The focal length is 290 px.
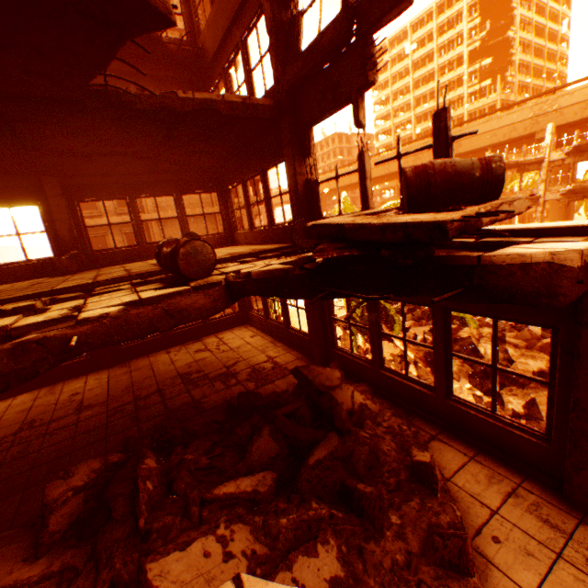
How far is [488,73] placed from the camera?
50750mm

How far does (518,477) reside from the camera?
12.1 feet

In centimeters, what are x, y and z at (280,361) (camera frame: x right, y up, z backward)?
(-35, -179, -779)

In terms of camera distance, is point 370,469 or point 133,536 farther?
point 370,469

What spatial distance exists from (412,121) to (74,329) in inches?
2709

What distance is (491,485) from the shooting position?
3631 mm

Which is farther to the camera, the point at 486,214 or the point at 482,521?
the point at 482,521

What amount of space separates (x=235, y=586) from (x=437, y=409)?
4.66m

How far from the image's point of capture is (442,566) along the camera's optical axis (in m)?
2.67

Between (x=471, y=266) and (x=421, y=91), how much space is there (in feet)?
222

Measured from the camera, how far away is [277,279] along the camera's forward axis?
3580 mm

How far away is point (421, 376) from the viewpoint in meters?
17.1

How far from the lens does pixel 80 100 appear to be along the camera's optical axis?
4.34m

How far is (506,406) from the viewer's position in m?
13.4

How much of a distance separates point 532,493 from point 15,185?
1194cm

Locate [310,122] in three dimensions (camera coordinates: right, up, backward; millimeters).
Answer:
(315, 3360, -5766)

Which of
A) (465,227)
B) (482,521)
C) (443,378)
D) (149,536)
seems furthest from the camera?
(443,378)

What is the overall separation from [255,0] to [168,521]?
30.1ft

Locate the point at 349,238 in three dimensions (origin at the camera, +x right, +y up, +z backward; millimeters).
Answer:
(583, 583, -3086)

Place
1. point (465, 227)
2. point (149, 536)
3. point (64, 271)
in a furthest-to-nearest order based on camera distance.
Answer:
point (64, 271)
point (149, 536)
point (465, 227)

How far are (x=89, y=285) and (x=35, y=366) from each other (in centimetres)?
286

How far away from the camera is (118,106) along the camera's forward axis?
4.72m

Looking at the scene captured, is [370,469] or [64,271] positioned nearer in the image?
[370,469]
